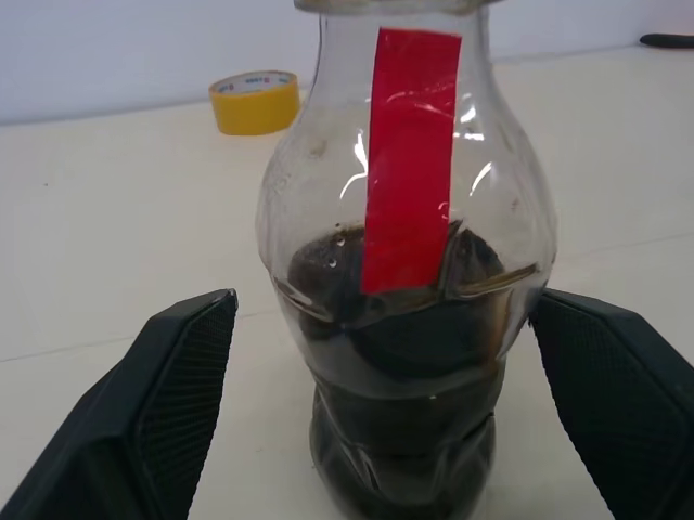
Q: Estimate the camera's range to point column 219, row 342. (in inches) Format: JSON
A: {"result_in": 3.5}
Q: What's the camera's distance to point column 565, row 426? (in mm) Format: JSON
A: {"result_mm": 84}
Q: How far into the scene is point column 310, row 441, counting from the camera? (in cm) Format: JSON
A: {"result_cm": 11.8}
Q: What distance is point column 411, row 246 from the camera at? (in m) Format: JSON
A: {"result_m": 0.069}
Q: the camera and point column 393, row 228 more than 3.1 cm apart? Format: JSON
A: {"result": true}
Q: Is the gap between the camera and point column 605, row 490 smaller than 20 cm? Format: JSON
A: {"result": true}
